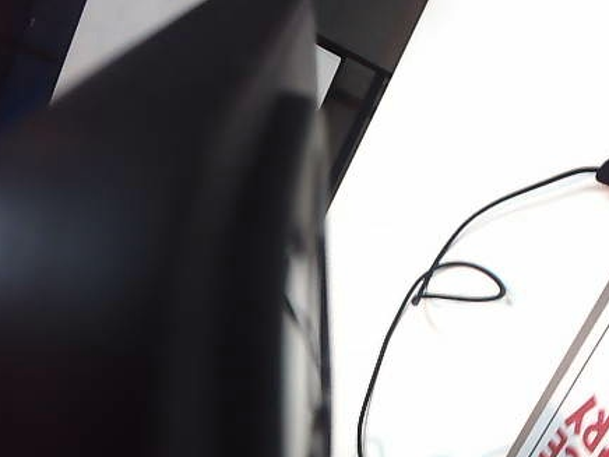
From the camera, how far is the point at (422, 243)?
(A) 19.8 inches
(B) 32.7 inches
A
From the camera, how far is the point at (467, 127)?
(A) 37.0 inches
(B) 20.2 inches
B
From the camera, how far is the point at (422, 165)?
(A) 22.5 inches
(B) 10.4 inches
A
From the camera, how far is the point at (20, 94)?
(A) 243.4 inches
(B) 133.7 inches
B
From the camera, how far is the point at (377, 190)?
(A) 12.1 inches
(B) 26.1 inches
B
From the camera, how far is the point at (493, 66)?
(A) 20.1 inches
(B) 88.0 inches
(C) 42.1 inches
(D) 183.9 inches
A
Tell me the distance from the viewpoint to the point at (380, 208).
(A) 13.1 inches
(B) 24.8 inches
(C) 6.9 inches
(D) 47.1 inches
B
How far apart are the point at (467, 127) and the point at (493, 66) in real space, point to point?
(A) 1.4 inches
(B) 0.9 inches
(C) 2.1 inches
C
